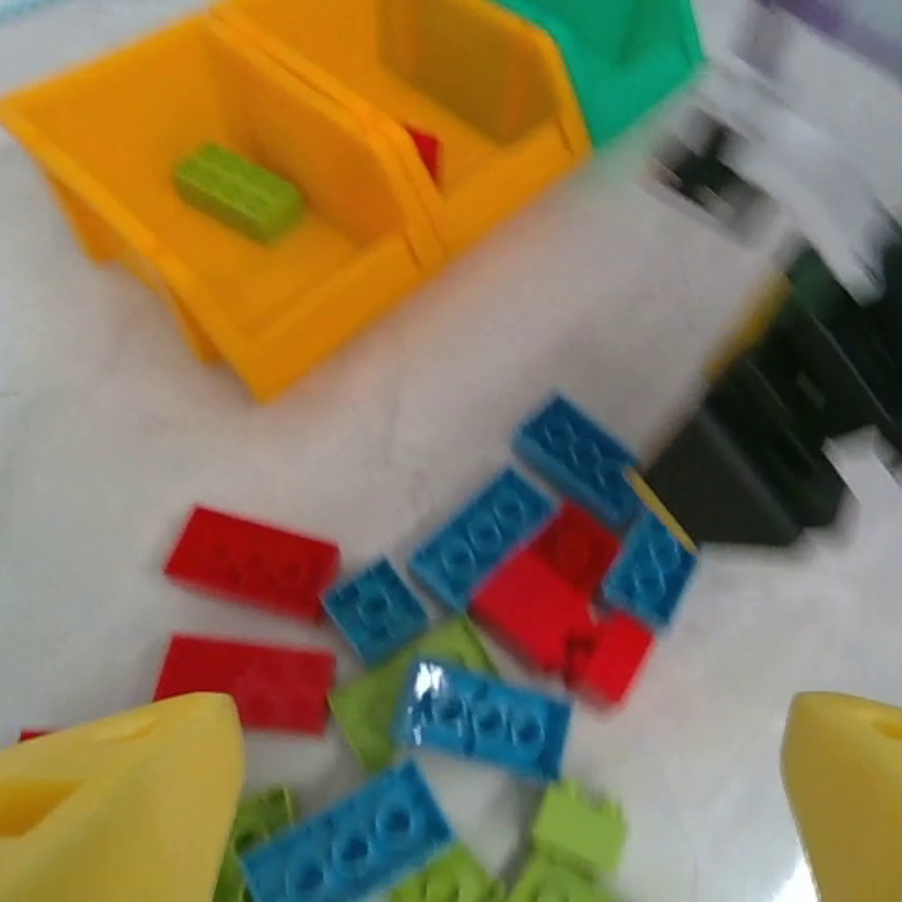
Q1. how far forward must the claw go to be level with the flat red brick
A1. ~0.185 m

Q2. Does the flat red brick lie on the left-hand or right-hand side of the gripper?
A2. left

